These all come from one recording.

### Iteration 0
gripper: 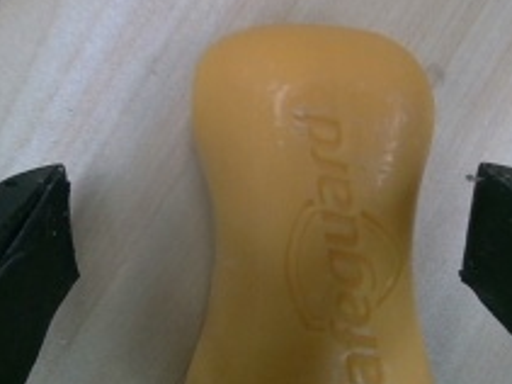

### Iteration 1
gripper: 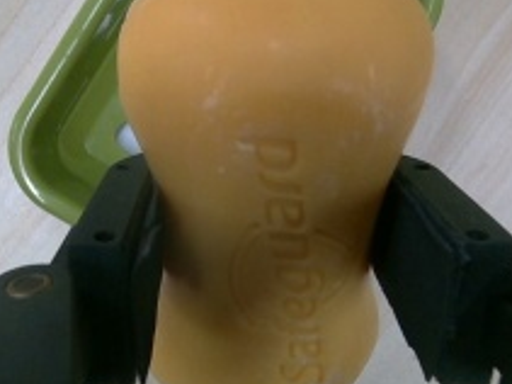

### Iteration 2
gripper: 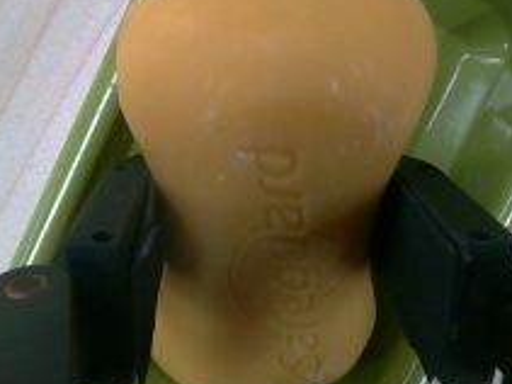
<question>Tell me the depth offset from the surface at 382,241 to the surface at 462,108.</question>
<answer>~4.1 cm</answer>
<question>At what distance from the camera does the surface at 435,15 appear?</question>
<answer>~13.4 cm</answer>
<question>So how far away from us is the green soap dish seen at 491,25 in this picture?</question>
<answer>~12.9 cm</answer>
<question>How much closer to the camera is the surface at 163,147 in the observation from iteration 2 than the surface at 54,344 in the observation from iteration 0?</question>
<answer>3.6 cm</answer>
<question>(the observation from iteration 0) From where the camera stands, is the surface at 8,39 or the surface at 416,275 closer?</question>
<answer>The surface at 8,39</answer>
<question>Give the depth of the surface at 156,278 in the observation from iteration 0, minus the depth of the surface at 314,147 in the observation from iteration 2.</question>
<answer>4.3 cm</answer>
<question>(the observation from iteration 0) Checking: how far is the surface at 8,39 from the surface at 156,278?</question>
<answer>~6.2 cm</answer>
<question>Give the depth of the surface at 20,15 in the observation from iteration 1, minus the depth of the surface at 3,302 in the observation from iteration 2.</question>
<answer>11.0 cm</answer>
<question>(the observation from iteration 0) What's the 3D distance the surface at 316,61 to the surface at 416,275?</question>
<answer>~6.5 cm</answer>
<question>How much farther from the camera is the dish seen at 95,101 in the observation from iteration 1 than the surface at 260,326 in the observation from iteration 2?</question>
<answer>7.9 cm</answer>
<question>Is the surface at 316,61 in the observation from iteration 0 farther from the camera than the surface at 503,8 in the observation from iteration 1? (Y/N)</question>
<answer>N</answer>
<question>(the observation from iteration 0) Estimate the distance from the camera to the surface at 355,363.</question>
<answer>~9.4 cm</answer>
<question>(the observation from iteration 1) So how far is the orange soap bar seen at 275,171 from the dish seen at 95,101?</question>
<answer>~11.2 cm</answer>
